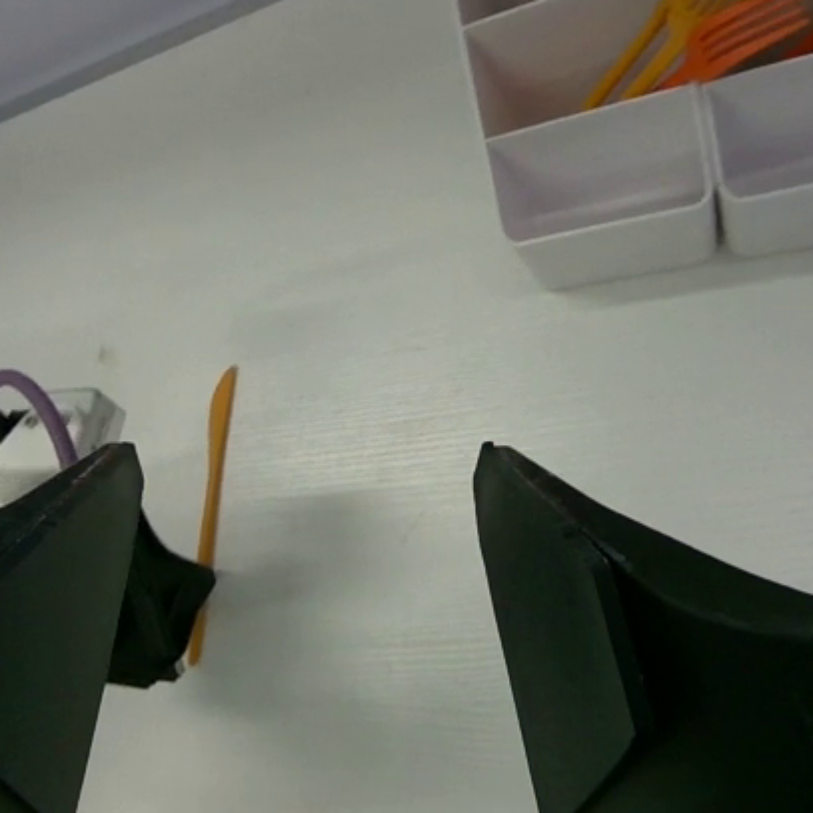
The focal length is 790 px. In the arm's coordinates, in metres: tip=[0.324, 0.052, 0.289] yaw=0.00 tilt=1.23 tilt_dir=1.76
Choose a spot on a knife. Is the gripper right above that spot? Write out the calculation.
Knife: at (216, 460)
Going straight down, the gripper lands at: (585, 557)
Error right in the picture ≈ -0.222 m
Error up in the picture ≈ 0.069 m
Picture right, in the arm's axes = (cos(yaw), sin(yaw)) = (cos(0.00), sin(0.00)) = (1.000, 0.000)
Picture up, in the arm's axes = (-sin(yaw), cos(yaw)) = (0.000, 1.000)
Move = error right × picture right + error up × picture up = -0.222 × (1.000, 0.000) + 0.069 × (0.000, 1.000) = (-0.222, 0.069) m
Goal = tip + move = (0.324, 0.052) + (-0.222, 0.069) = (0.102, 0.121) m
Distance to move = √((-0.222)² + 0.069²) = 0.232 m
Lined up (within 0.02 m)? 0.232 ≥ 0.02, so no
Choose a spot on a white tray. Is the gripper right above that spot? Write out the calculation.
White tray: at (610, 238)
Going straight down, the gripper lands at: (585, 557)
Error right in the picture ≈ 0.037 m
Error up in the picture ≈ 0.141 m
Picture right, in the arm's axes = (cos(yaw), sin(yaw)) = (cos(0.00), sin(0.00)) = (1.000, 0.000)
Picture up, in the arm's axes = (-sin(yaw), cos(yaw)) = (0.000, 1.000)
Move = error right × picture right + error up × picture up = 0.037 × (1.000, 0.000) + 0.141 × (0.000, 1.000) = (0.037, 0.141) m
Goal = tip + move = (0.324, 0.052) + (0.037, 0.141) = (0.361, 0.193) m
Distance to move = √(0.037² + 0.141²) = 0.146 m
Lined up (within 0.02 m)? 0.146 ≥ 0.02, so no
